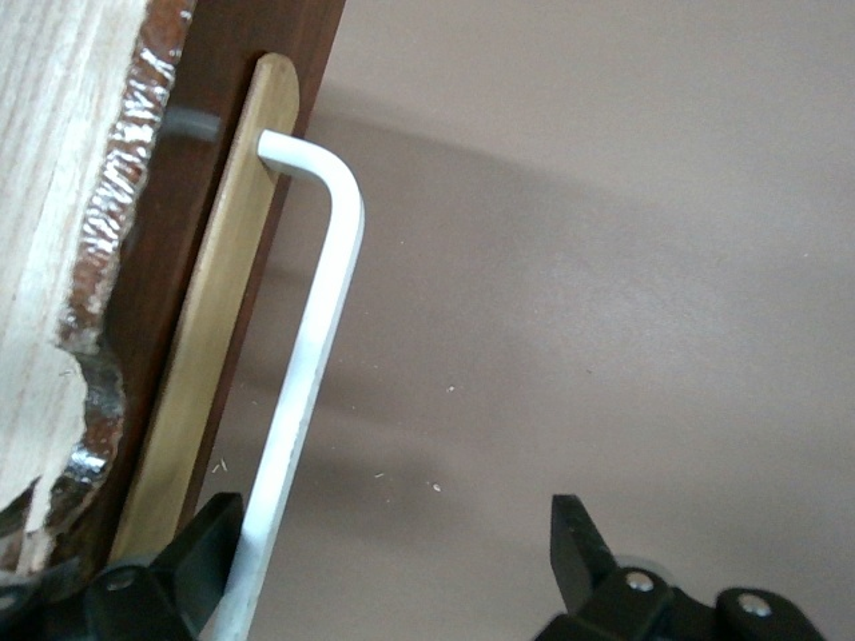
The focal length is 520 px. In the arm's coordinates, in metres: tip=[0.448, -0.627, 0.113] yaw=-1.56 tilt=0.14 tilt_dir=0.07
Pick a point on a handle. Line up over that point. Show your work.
Handle: at (315, 333)
Where the gripper would land: (415, 450)
Gap right in the picture ≈ -0.017 m
Gap up in the picture ≈ 0.059 m
Picture right, in the arm's axes = (cos(yaw), sin(yaw)) = (cos(-1.56), sin(-1.56)) = (0.011, -1.000)
Picture up, in the arm's axes = (-sin(yaw), cos(yaw)) = (1.000, 0.011)
Move = gap right × picture right + gap up × picture up = -0.017 × (0.011, -1.000) + 0.059 × (1.000, 0.011) = (0.059, 0.018) m
Goal = tip + move = (0.448, -0.627) + (0.059, 0.018) = (0.507, -0.609) m
Length of the move = √(0.059² + 0.018²) = 0.062 m
Already lined up (within 0.02 m)? 0.062 ≥ 0.02, so no
